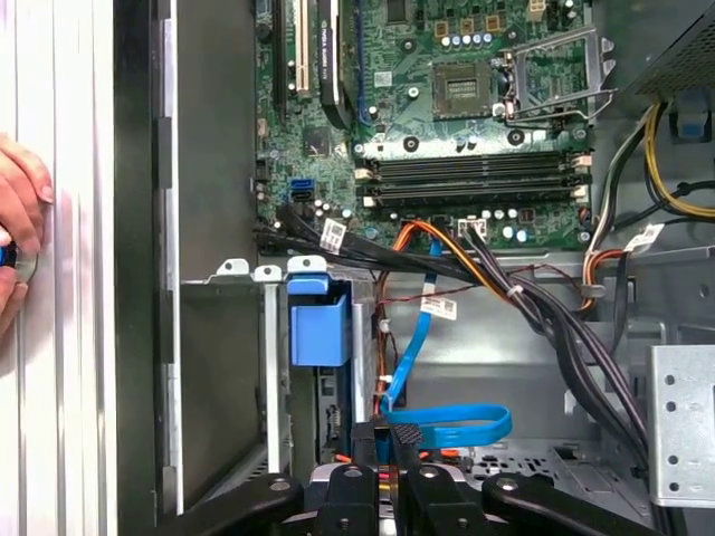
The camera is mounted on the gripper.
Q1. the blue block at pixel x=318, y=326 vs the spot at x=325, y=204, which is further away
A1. The spot at x=325, y=204.

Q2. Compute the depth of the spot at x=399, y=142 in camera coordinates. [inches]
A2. 13.1 in.

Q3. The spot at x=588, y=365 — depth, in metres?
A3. 0.227 m.

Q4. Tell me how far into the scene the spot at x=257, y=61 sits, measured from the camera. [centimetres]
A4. 35.2 cm.

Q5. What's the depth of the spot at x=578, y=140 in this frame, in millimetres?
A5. 311 mm.

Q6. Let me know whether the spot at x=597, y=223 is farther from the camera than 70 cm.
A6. Nope.

